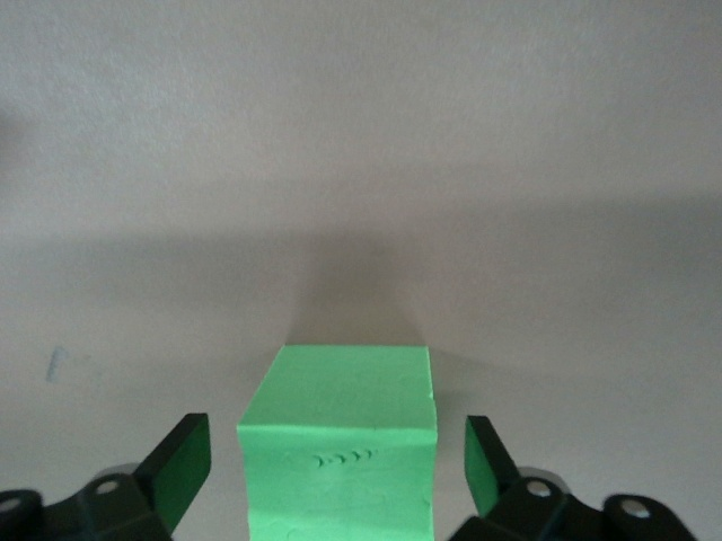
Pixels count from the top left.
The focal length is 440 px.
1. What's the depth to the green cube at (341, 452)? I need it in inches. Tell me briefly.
From the viewpoint of this photo, the green cube at (341, 452) is 5.0 in away.
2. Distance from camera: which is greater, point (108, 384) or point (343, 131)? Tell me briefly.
Given point (108, 384) and point (343, 131), the farther one from the lens is point (108, 384).
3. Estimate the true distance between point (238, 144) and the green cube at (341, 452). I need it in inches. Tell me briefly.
Straight-line distance, point (238, 144) to the green cube at (341, 452): 4.6 in.
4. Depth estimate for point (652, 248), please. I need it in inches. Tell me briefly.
Point (652, 248) lies at roughly 6.5 in from the camera.
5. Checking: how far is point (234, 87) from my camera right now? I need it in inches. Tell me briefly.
Looking through the camera, point (234, 87) is about 6.3 in away.
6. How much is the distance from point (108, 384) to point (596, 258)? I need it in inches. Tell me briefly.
The distance separating point (108, 384) and point (596, 258) is roughly 8.5 in.
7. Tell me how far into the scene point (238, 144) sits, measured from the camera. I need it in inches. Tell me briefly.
From where the picture was taken, point (238, 144) is about 6.5 in away.
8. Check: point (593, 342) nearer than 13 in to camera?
yep
